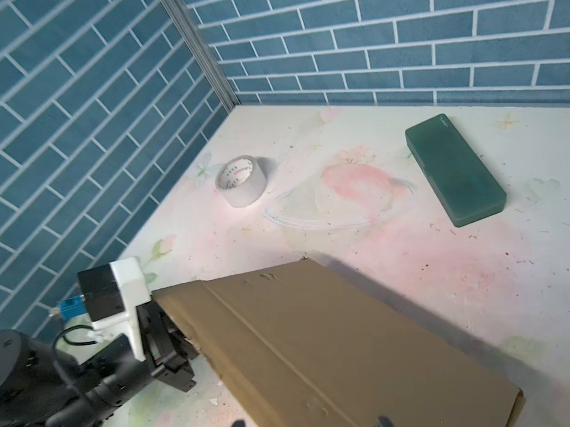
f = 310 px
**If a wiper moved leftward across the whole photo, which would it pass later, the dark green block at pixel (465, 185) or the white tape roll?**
the white tape roll

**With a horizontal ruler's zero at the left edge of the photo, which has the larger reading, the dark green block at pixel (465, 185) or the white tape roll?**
the dark green block

